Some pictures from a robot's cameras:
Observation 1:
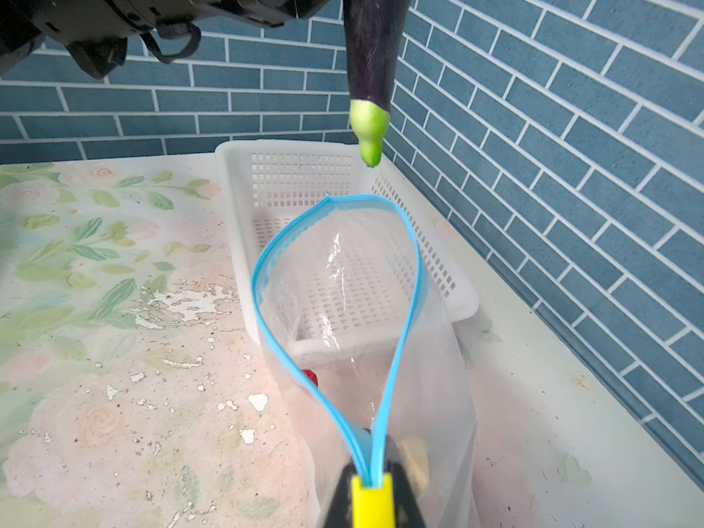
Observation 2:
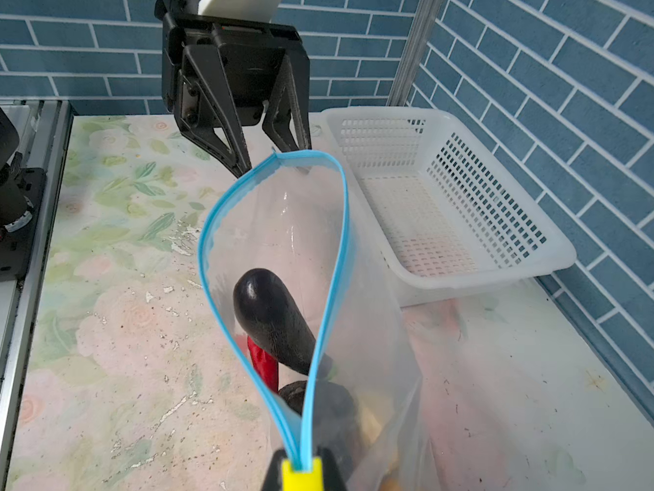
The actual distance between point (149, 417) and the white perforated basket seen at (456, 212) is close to 538 mm.
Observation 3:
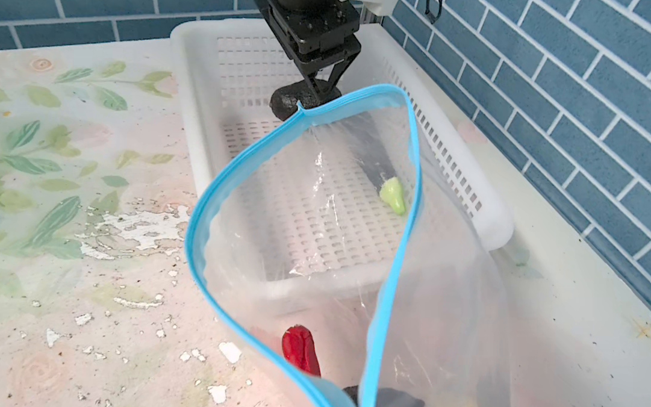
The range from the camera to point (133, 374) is 328 mm.
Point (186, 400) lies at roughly 320 mm from the camera.
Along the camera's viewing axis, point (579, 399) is 367 mm out.
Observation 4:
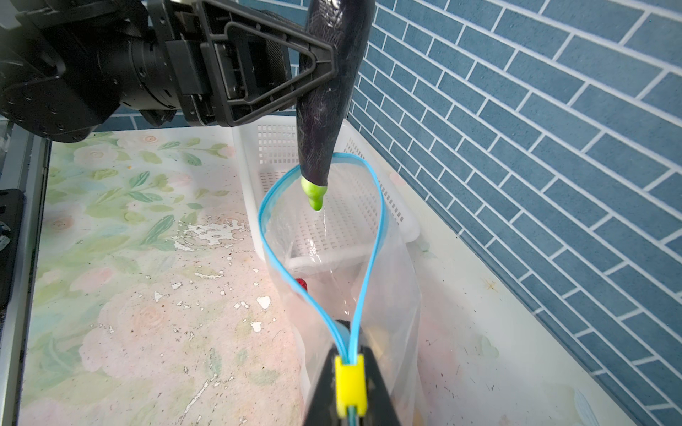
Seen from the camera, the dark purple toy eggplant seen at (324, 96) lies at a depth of 156 mm.
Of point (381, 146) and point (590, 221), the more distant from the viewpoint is point (381, 146).
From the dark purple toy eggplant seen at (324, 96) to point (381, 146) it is 629 mm.
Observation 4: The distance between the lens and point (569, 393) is 398 mm.
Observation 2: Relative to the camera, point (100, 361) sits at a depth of 331 mm.
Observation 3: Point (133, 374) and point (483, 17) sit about 622 mm from each other.
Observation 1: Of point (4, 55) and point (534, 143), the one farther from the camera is point (534, 143).
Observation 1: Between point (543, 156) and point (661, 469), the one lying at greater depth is point (543, 156).
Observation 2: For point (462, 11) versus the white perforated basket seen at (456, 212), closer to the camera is the white perforated basket seen at (456, 212).
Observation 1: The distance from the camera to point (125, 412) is 326 mm.
